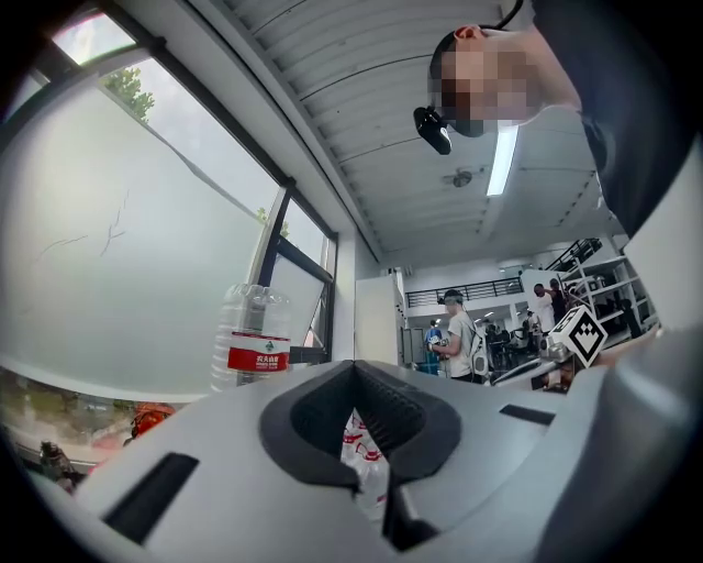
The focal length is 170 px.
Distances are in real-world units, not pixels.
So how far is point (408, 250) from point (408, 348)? 182 cm
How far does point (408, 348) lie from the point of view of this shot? 182 cm
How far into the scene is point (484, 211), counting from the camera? 190 cm
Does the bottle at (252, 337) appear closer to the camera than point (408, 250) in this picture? yes
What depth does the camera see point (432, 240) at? 264 cm
